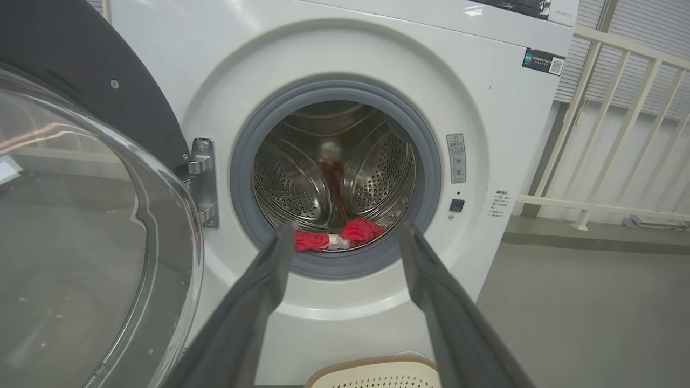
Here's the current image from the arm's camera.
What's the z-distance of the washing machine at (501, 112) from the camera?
Close to 39.1 centimeters.
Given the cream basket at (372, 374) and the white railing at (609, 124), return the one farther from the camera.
The more distant is the white railing.
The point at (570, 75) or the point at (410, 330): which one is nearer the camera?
Looks like the point at (410, 330).
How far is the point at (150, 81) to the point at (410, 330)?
About 58.5 centimeters.
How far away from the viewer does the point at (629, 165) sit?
I'd say 154.1 centimeters.
